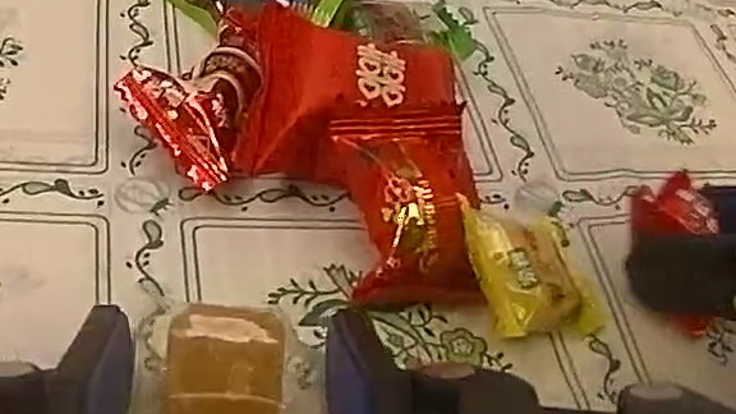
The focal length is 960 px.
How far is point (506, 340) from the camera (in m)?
0.202
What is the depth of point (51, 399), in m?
0.101
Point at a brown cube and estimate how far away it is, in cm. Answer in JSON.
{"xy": [226, 364], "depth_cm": 15.4}
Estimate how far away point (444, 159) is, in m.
0.212
